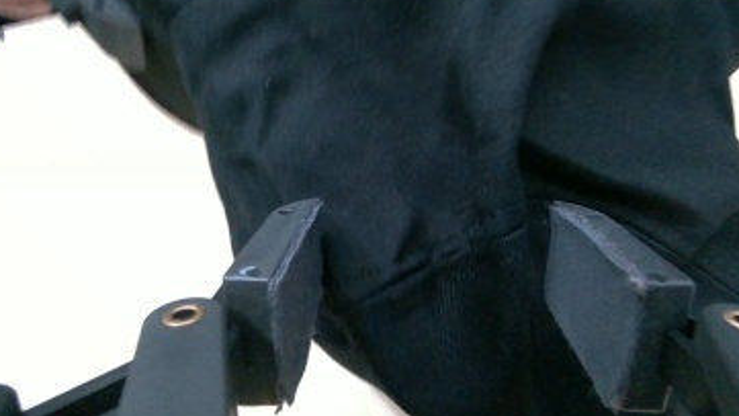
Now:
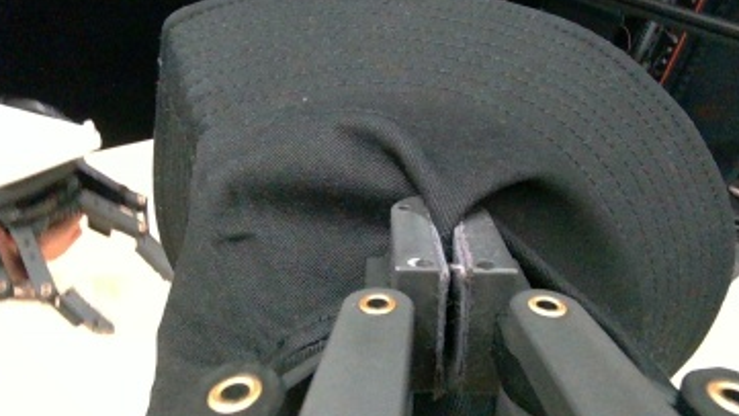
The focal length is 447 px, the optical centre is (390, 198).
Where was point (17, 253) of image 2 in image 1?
out of view
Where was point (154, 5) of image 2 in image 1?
out of view
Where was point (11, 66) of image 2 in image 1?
out of view
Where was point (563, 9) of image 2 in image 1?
out of view
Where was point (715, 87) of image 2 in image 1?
out of view
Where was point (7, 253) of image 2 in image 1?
out of view
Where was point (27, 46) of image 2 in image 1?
out of view
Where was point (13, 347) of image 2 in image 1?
out of view
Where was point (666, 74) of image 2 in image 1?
out of view
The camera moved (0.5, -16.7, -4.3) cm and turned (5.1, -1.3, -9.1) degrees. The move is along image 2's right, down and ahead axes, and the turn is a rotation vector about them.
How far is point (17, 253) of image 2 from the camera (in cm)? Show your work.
Same point in image 1: out of view, so can't triangulate
Estimated depth ≈ 28.6 cm
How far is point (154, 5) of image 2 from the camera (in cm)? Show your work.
Same point in image 1: out of view, so can't triangulate
Estimated depth ≈ 104.8 cm
